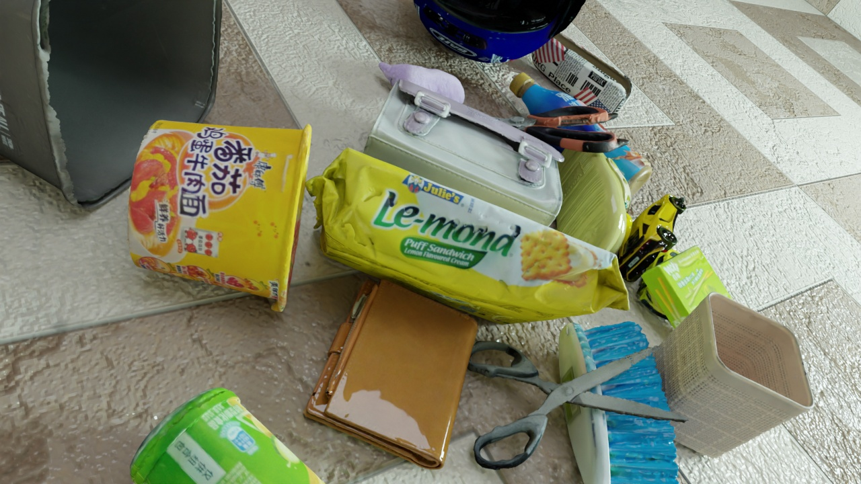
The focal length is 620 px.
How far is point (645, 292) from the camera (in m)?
0.669
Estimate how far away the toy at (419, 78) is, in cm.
76.3
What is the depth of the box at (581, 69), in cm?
92.6
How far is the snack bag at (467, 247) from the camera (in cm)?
50.1
